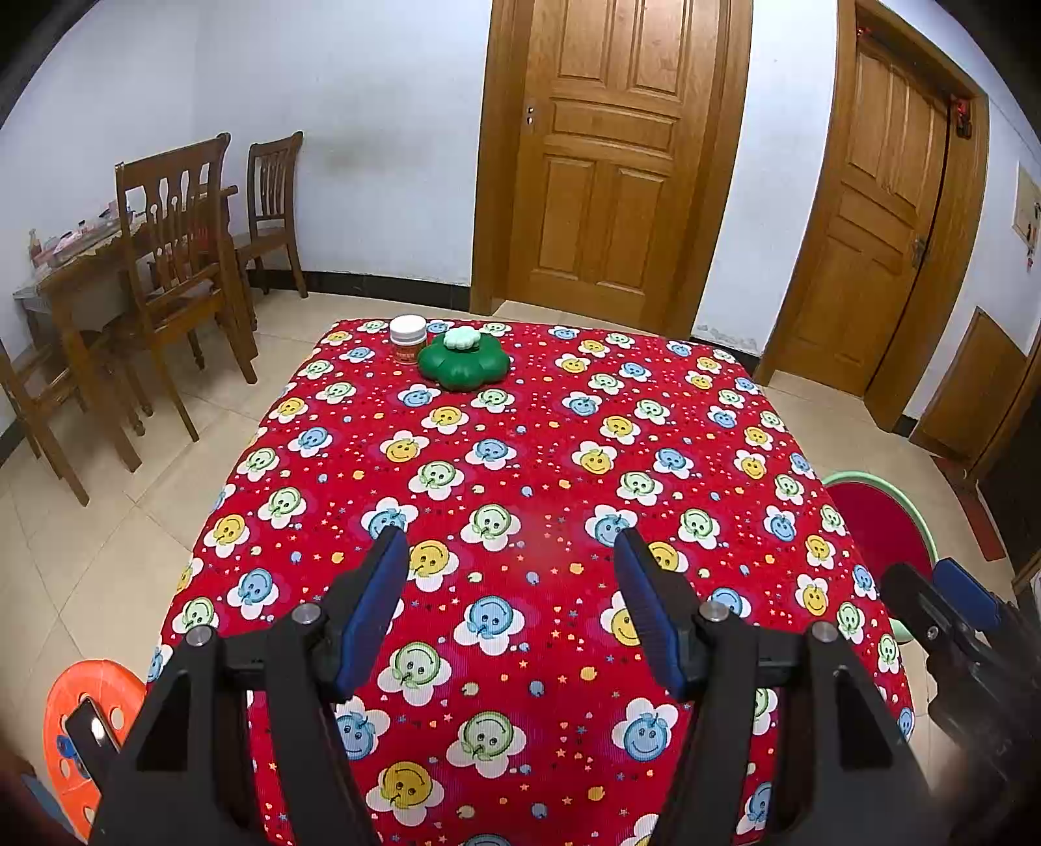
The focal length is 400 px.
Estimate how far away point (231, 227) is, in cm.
169.3
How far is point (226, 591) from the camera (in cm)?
20.4
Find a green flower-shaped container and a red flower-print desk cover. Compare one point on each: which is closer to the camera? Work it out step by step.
Green flower-shaped container: at (453, 368), depth ~ 38.4 cm
Red flower-print desk cover: at (511, 712), depth ~ 17.6 cm
Comparison: 17.6 < 38.4
Closer to the camera: red flower-print desk cover
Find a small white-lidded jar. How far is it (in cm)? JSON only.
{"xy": [406, 327], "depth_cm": 40.5}
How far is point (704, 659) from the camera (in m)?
0.063
